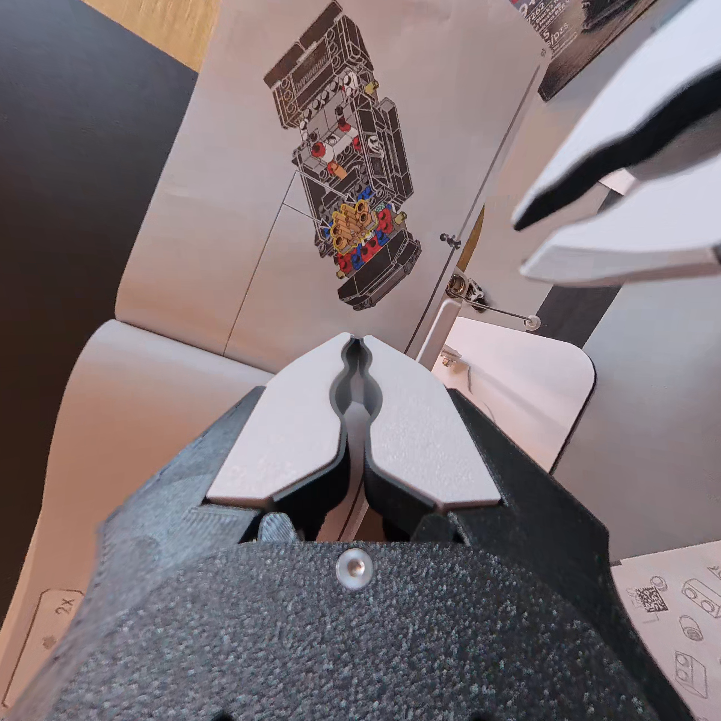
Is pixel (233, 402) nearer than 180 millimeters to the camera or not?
yes

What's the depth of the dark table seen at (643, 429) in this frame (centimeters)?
The depth is 20.0 centimeters.

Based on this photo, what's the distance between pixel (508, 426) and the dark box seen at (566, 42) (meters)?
The distance is about 0.354 meters.

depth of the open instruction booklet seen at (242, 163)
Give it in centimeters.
11.3 centimeters from the camera.

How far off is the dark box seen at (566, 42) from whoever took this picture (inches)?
Roughly 10.9 inches.

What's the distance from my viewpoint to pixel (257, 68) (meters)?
About 0.108 meters.

